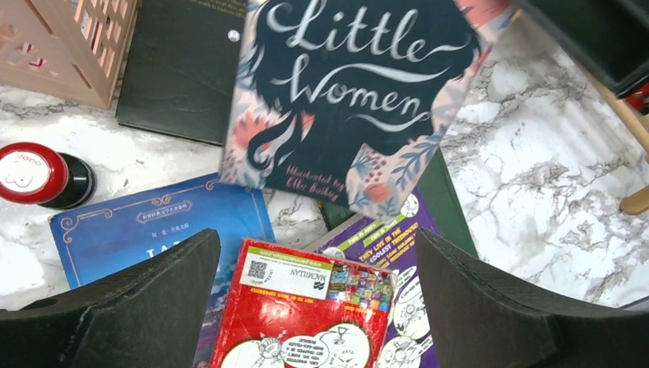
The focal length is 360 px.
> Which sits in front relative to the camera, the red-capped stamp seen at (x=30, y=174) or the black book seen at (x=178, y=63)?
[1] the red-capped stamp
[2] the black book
1
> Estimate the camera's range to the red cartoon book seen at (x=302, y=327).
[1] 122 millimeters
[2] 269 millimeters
2
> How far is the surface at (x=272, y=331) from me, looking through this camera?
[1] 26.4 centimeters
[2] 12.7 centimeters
1
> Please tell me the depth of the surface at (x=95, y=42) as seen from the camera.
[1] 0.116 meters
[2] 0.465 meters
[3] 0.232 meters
3
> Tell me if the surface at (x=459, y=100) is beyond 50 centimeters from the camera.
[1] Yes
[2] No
2
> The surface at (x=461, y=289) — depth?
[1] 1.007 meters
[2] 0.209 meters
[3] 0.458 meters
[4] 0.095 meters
4
